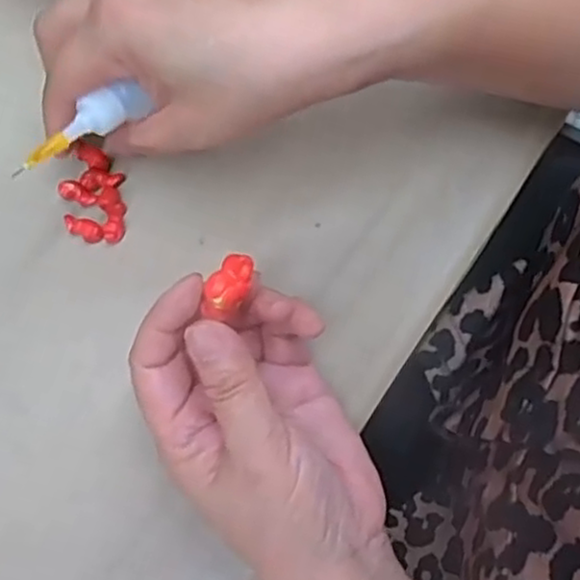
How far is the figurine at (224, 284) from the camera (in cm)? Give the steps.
Endpoints: (235, 253), (220, 321)
True size ≈ 2.5 cm
Size in the image = √((235 - 220)² + (321 - 253)²) = 70 px
Focal length ≈ 720 px
Depth = focal length · true size / size in the image = 720 · 2.5 / 70 = 25.7 cm
